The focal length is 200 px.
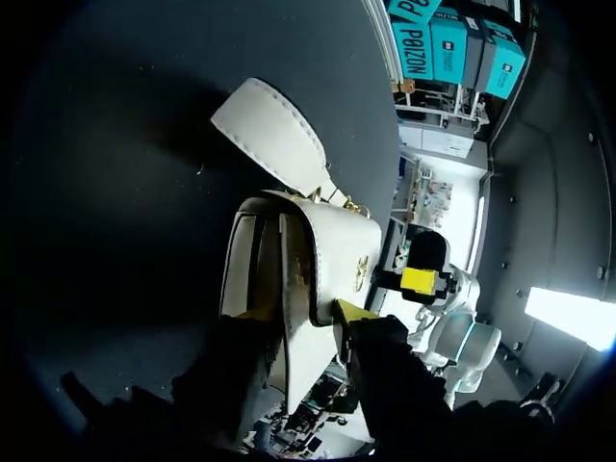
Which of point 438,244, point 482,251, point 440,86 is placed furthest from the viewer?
point 482,251

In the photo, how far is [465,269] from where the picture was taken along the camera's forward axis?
3945 mm

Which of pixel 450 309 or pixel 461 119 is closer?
pixel 450 309

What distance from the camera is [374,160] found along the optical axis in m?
0.34

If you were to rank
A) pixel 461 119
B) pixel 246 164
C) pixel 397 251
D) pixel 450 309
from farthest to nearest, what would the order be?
1. pixel 461 119
2. pixel 397 251
3. pixel 450 309
4. pixel 246 164

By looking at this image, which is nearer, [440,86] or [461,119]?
[440,86]

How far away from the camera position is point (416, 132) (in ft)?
11.24

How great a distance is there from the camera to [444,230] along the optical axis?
14.047ft

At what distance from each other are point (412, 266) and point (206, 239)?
29.6 cm

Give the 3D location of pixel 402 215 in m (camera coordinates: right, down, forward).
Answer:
(2.202, -0.322, 4.361)

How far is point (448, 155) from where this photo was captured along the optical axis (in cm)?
380.1

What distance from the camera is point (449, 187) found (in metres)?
4.27

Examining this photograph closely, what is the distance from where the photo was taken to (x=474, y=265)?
3660mm

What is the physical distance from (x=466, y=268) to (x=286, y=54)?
5669 millimetres

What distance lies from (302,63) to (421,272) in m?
0.23

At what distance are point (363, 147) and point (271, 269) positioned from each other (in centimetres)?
24.2

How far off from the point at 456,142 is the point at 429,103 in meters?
1.17

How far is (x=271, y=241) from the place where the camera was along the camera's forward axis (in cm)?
10.1

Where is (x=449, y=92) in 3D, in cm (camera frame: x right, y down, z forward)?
(233.8, -223.8, 215.6)

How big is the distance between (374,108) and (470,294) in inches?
16.16

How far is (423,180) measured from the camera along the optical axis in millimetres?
4522

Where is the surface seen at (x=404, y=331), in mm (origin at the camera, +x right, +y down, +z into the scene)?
(41, 44, 72)

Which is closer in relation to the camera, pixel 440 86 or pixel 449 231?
pixel 440 86
